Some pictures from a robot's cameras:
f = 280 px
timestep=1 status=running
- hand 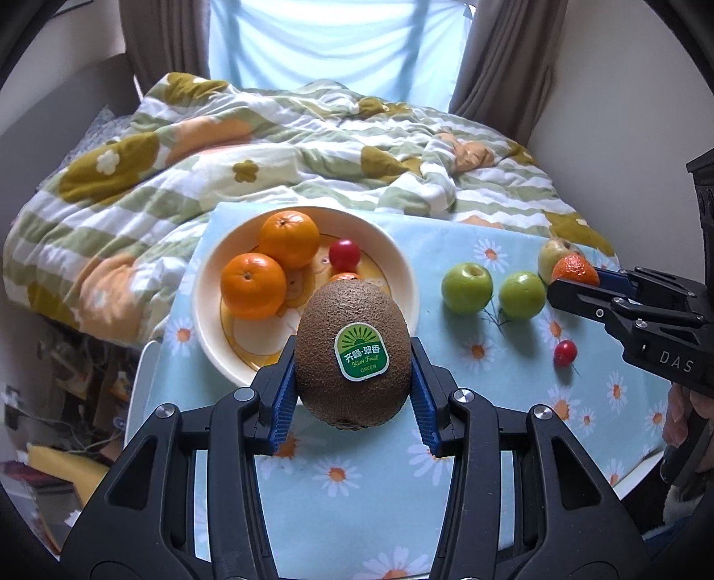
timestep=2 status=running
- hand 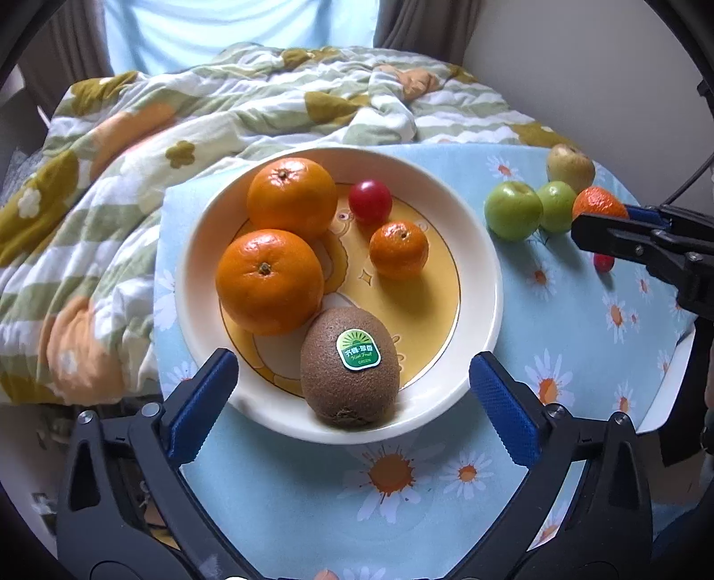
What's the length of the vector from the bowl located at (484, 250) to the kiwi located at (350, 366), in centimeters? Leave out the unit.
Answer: 11.9
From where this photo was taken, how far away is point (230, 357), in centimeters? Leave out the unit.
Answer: 10.0
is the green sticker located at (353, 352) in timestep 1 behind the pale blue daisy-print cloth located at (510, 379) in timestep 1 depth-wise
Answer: No.
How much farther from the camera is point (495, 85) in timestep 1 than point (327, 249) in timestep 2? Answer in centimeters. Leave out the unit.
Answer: 80.7
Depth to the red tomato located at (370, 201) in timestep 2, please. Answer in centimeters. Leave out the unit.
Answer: 18.2
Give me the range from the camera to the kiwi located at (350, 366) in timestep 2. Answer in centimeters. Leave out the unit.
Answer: 11.2
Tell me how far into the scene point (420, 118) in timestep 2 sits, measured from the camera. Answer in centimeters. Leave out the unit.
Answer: 65.7
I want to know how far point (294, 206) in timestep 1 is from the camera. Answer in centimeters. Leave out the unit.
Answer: 28.0
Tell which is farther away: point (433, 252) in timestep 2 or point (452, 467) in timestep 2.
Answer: point (433, 252) in timestep 2
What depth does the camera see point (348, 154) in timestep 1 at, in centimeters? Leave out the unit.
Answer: 66.7
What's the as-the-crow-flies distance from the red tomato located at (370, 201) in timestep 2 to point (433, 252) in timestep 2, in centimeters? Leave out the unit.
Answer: 5.9
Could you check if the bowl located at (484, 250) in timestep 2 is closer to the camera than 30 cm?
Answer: Yes.
